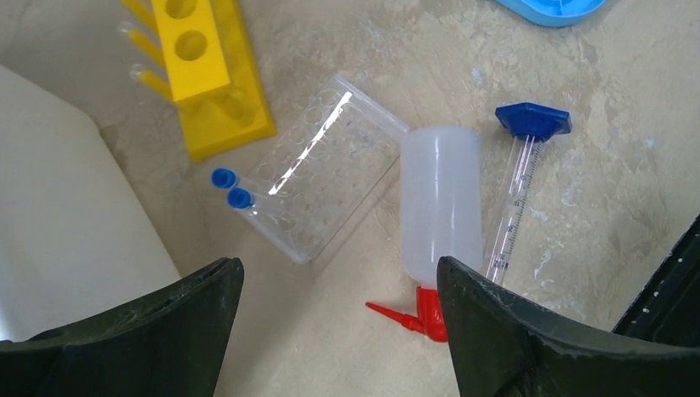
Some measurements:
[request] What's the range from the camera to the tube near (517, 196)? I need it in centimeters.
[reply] 26.8 cm.
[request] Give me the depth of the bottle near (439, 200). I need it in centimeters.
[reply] 25.0 cm.
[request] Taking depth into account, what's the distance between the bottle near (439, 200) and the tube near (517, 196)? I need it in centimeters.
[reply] 6.5 cm.
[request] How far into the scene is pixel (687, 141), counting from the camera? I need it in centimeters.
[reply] 29.0 cm.
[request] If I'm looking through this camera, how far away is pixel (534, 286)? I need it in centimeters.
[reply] 28.4 cm.
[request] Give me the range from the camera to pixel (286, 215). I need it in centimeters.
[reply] 31.0 cm.
